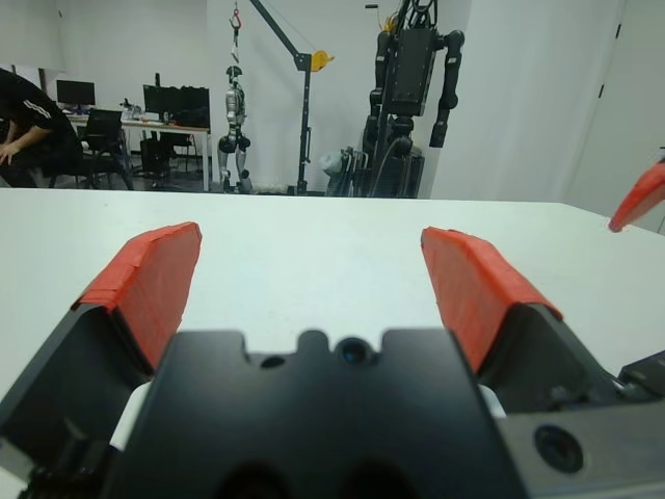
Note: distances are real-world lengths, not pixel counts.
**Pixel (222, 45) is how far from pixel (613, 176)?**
In the real scene, pixel (613, 176) and pixel (222, 45) are separated by 4.29 meters, point to point.

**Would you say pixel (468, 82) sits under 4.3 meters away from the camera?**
yes

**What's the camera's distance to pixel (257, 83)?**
Pixel (257, 83) has a depth from the camera of 3.77 meters.

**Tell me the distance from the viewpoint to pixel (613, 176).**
Relative to the camera, pixel (613, 176) sits at a depth of 2.97 meters.

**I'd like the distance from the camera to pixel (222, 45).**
The camera's distance to pixel (222, 45) comes out to 3.51 meters.

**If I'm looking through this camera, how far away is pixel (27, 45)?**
Looking through the camera, pixel (27, 45) is about 3.39 meters away.

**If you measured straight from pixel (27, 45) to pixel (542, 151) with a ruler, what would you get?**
Straight-line distance, pixel (27, 45) to pixel (542, 151): 5.81 meters.

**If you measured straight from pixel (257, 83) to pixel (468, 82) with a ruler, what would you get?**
From pixel (257, 83) to pixel (468, 82) it is 2.34 meters.

